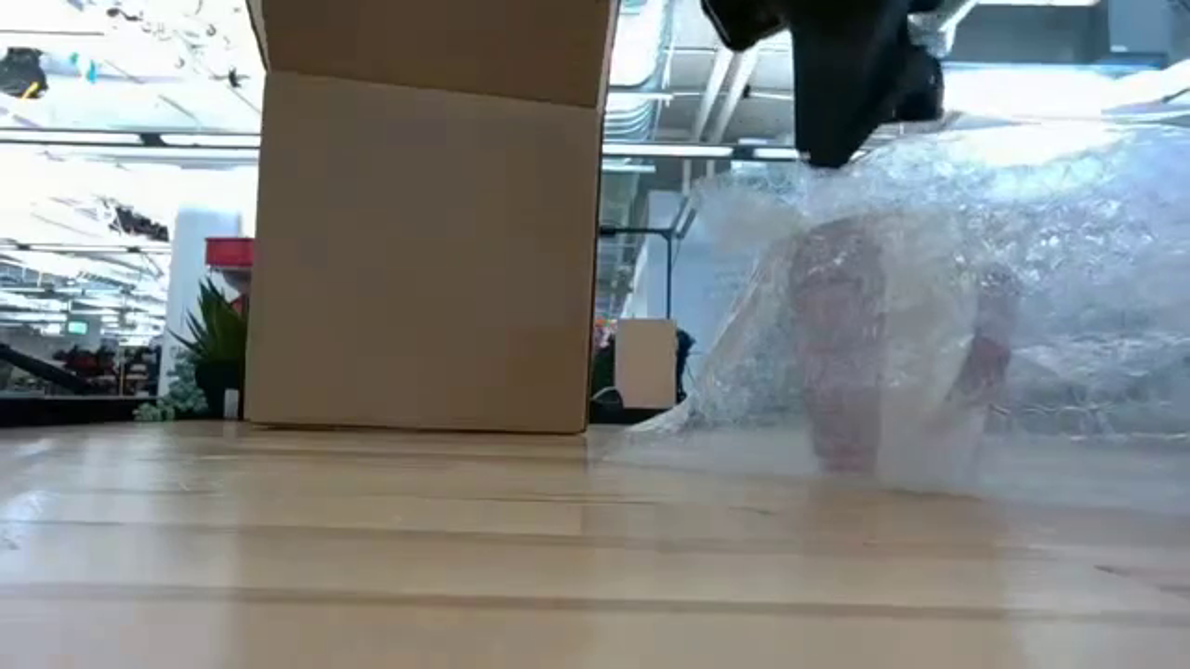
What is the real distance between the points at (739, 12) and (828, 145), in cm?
10.1
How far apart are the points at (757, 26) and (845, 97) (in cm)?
10.6
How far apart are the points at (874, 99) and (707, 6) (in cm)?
10.4
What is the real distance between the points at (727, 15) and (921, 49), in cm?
10.0
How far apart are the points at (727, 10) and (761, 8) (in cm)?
1.7
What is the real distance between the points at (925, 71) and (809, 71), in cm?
7.1
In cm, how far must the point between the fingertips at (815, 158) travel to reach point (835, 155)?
1.1
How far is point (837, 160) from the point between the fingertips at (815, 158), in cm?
1.3
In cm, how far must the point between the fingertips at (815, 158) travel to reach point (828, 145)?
1.3
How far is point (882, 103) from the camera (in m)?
0.276
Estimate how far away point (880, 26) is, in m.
0.245
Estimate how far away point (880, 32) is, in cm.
24.7
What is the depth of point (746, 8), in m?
0.320
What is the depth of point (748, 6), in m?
0.319
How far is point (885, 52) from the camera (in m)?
0.282
